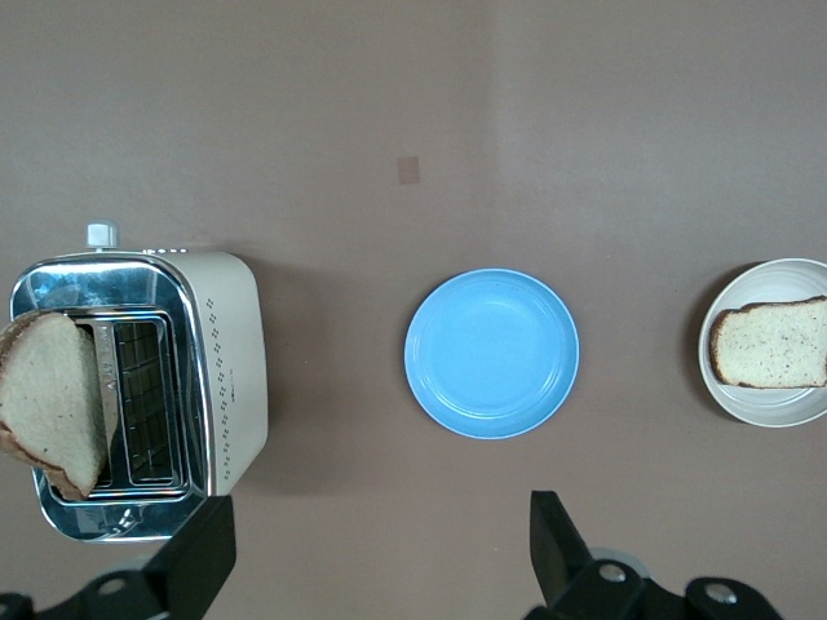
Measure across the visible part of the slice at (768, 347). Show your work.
Actual span ≈ 10.0 cm
Opposite edges: (768, 302), (768, 388)
Span in pixels = 388 - 302 = 86 px
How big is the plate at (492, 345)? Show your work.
Actual span ≈ 19.9 cm
Opposite edges: (405, 353), (578, 353)
Span in pixels = 578 - 405 = 173 px
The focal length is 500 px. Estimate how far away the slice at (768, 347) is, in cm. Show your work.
Depth = focal length * actual span / span in pixels = 500 * 10.0 / 86 = 58.1 cm
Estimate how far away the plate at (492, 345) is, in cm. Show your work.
Depth = focal length * actual span / span in pixels = 500 * 19.9 / 173 = 57.5 cm
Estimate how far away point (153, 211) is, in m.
0.563
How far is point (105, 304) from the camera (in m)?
0.396
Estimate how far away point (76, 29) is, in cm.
53.5
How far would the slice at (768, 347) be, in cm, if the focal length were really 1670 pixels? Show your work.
Depth = focal length * actual span / span in pixels = 1670 * 10.0 / 86 = 194.2 cm
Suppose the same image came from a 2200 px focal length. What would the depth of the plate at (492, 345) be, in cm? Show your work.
Depth = focal length * actual span / span in pixels = 2200 * 19.9 / 173 = 253.1 cm
